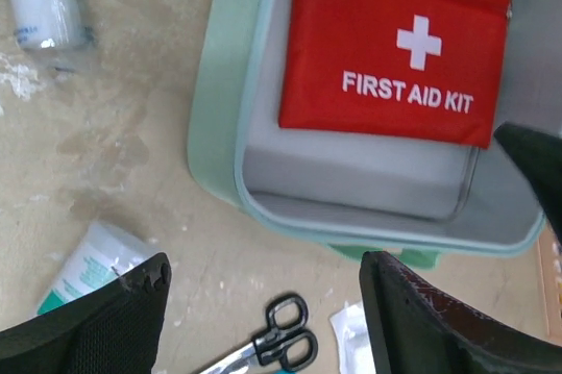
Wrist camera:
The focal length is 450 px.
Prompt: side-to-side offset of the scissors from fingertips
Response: left 1.4 centimetres

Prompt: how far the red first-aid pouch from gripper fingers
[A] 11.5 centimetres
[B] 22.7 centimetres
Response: B

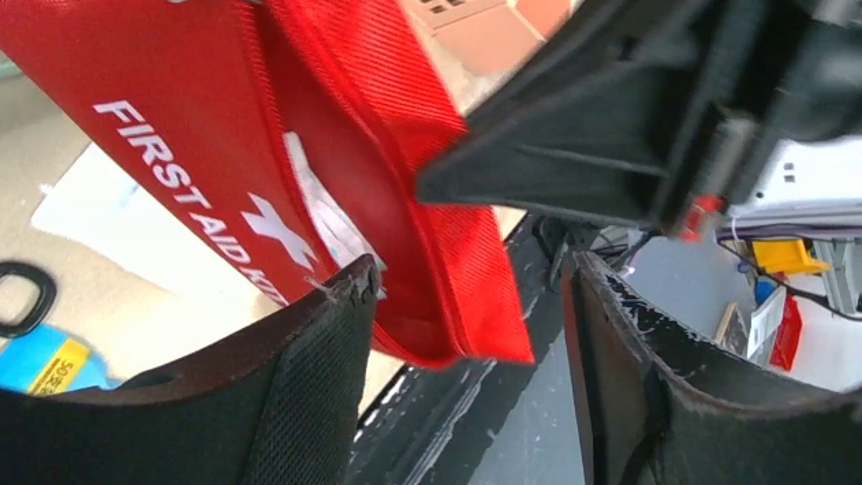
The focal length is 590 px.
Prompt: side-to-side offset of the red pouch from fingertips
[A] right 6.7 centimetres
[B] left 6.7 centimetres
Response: B

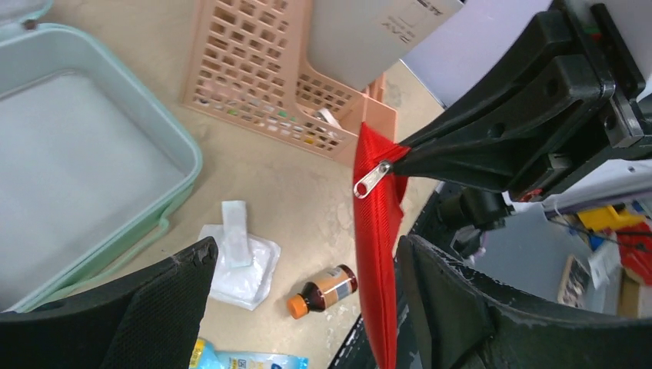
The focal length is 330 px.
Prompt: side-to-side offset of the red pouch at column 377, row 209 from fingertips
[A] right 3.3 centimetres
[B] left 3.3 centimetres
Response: A

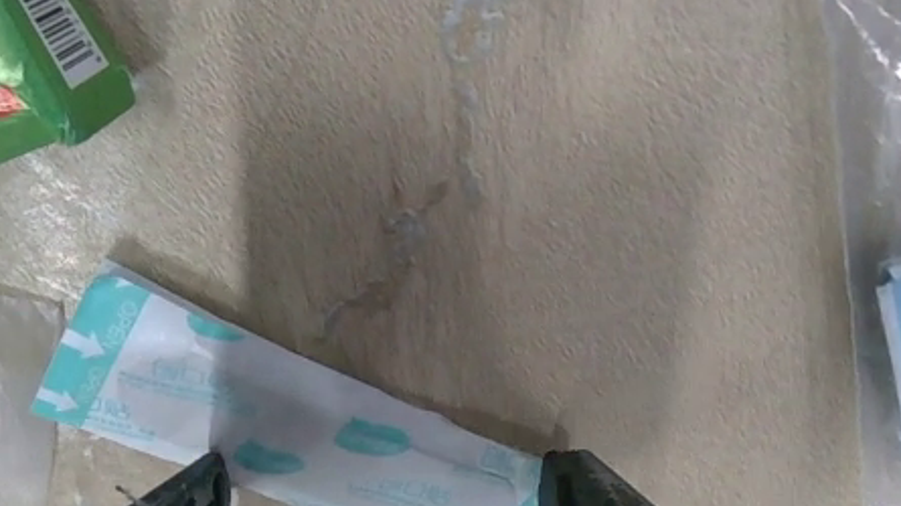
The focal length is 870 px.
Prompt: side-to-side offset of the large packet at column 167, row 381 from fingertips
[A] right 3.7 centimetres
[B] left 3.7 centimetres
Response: B

